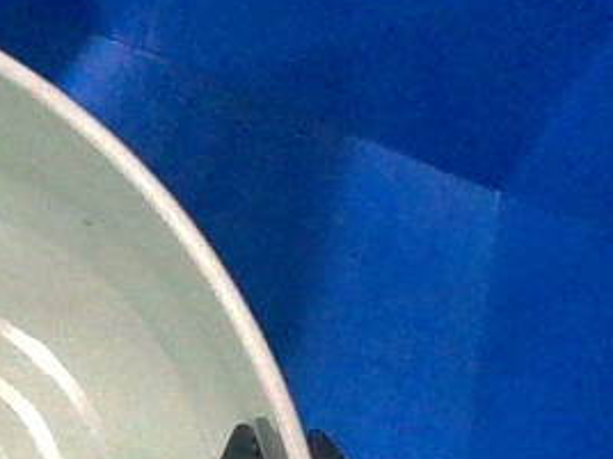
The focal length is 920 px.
Is the surface at <520, 272> more in the foreground than the surface at <81, 339>? No.
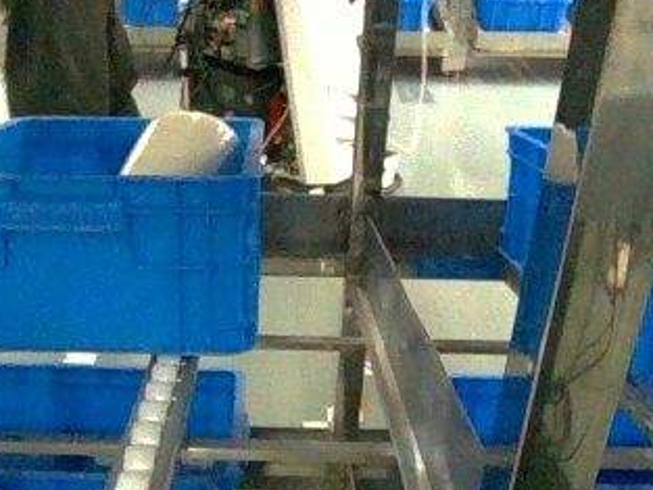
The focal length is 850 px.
Is the surface at <622, 42> more in the foreground than the surface at <255, 217>? Yes.
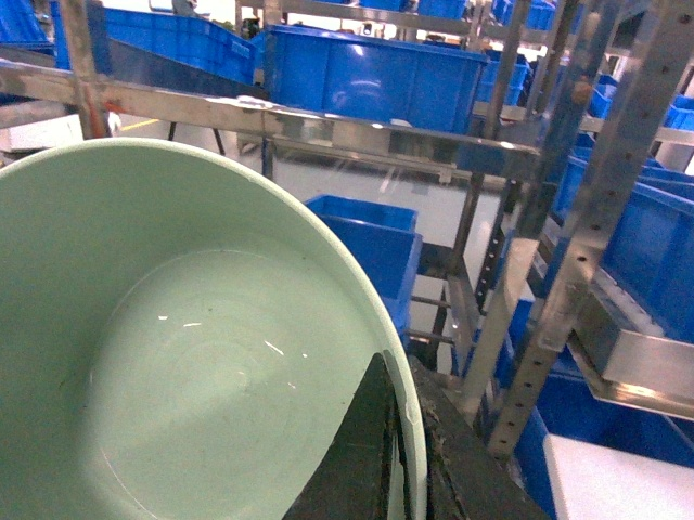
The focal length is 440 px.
Is the surface at <619, 283> more in the foreground than the surface at <145, 366>? No.
